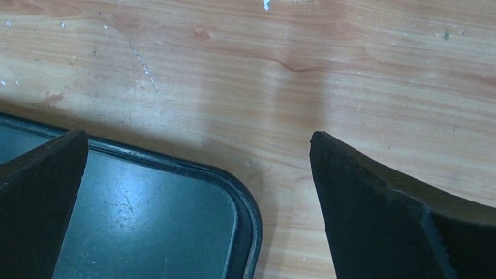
Sideways adjustment for the black tray at (163, 239)? No need to be exact. Use a full sentence.
Answer:
Measured left/right from the fingertips, the black tray at (163, 239) sits 1 inch to the left.
How far does the black tray at (163, 239) lie from the point of view of this shot? No need to be exact. Use a full sentence.
Answer:
The black tray at (163, 239) sits 10 inches from the camera.
